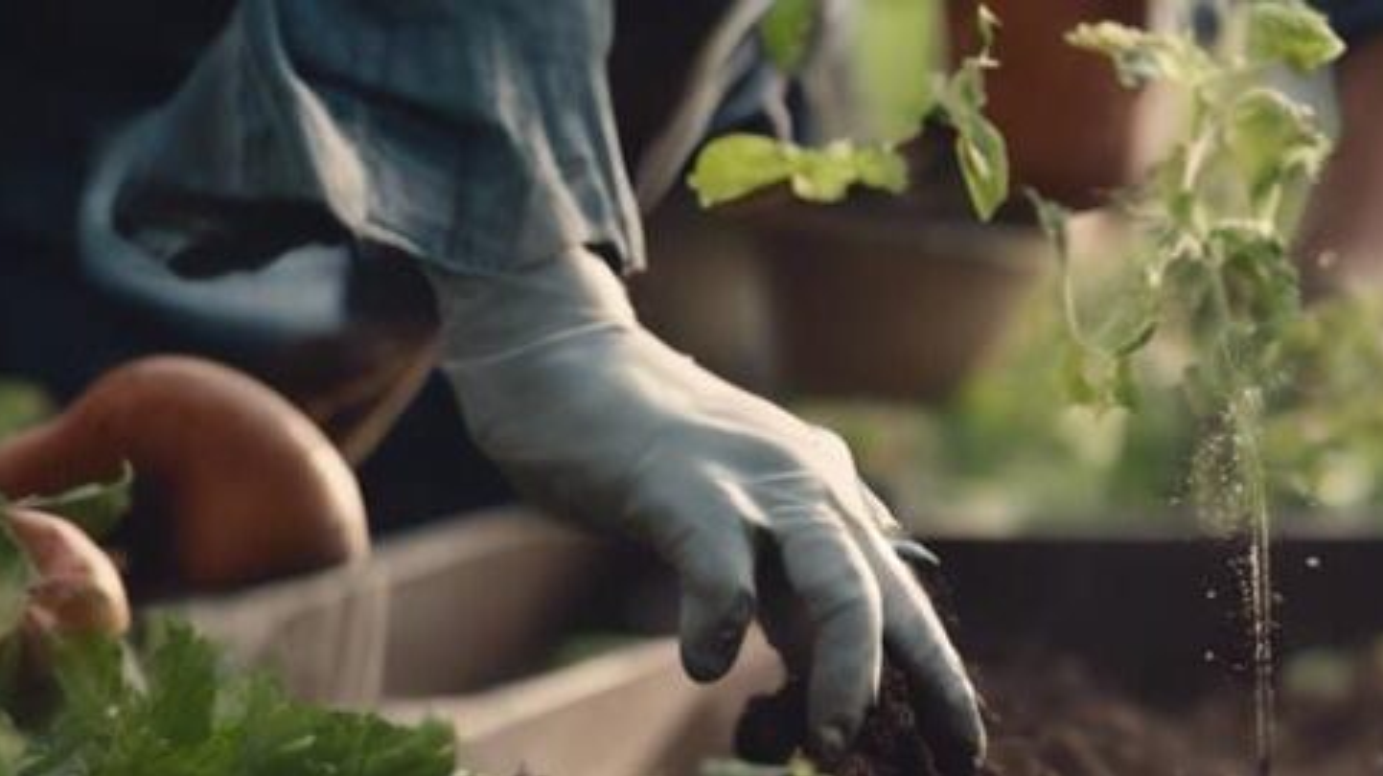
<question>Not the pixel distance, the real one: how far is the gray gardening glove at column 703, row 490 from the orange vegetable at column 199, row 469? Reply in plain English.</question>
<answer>It's about 1.1 feet.</answer>
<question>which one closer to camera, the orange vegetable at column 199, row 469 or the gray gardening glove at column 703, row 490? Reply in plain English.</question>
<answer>The gray gardening glove is closer to the camera.</answer>
